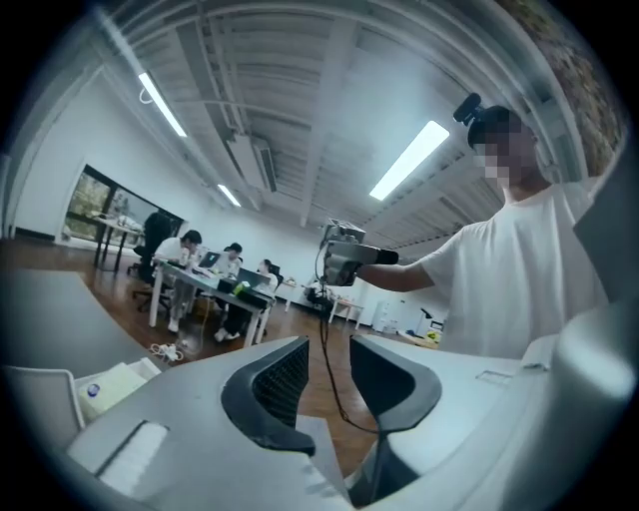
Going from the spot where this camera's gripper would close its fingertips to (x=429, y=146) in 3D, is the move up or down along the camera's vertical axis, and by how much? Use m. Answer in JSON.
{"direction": "up", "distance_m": 0.977}

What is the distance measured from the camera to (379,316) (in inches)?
169.04

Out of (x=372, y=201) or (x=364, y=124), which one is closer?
(x=364, y=124)

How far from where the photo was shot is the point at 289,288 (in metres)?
4.058

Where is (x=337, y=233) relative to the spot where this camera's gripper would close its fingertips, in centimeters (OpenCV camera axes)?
(2.4, -10.5, 20.0)

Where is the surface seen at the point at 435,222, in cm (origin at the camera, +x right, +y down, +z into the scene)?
(244.5, -76.8, 276.1)

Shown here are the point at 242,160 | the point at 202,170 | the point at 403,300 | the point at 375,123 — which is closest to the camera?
the point at 375,123

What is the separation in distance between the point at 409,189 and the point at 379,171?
25.94 inches

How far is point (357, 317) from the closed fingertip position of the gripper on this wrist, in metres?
4.759

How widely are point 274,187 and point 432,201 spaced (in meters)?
3.137

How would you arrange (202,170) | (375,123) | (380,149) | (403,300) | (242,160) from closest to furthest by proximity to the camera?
(375,123) < (380,149) < (242,160) < (202,170) < (403,300)

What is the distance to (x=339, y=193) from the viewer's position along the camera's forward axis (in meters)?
2.900

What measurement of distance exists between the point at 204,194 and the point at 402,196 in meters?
5.311

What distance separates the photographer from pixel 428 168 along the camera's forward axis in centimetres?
169.7

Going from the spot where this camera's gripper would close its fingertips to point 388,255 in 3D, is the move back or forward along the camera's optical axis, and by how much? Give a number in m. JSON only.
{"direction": "forward", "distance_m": 0.201}

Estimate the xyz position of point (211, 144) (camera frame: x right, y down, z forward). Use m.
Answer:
(-2.071, -2.117, 2.024)

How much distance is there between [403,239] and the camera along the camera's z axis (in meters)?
3.993

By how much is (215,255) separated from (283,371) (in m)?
2.080

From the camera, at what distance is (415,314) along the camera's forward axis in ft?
13.738

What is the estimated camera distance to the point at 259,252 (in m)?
4.306

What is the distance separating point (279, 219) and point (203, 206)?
8.172 ft

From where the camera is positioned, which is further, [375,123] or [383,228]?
[383,228]

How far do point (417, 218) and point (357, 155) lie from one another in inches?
77.29

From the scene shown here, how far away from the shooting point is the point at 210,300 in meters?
2.016

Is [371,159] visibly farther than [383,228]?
No

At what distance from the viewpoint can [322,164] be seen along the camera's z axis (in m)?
2.252

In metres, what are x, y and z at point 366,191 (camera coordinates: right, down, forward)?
(0.821, -1.231, 2.592)
